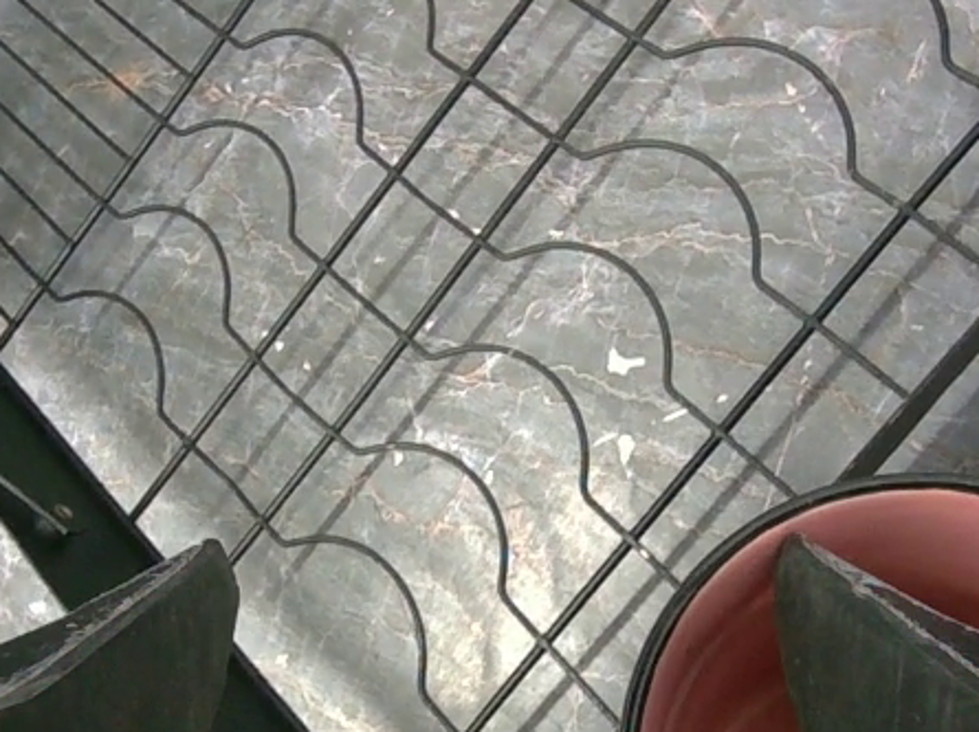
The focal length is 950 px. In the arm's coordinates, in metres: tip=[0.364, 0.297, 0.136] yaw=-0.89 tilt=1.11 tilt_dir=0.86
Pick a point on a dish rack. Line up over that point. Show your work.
Dish rack: pixel (414, 256)
Going straight down, the gripper lands at: (653, 595)
Gap right in the image ~ -0.072 m
Gap up in the image ~ 0.108 m
Image right, in the arm's axes = (cos(yaw), sin(yaw)) = (cos(-0.89), sin(-0.89)) = (0.629, -0.777)
Image up, in the arm's axes = (-sin(yaw), cos(yaw)) = (0.777, 0.629)
Move = gap right * image right + gap up * image up = -0.072 * (0.629, -0.777) + 0.108 * (0.777, 0.629) = (0.039, 0.124) m
Goal = tip + move = (0.364, 0.297) + (0.039, 0.124) = (0.403, 0.421) m
Distance to move = sqrt(0.039**2 + 0.124**2) = 0.130 m
Lined up already (within 0.02 m)? 0.130 >= 0.02, so no
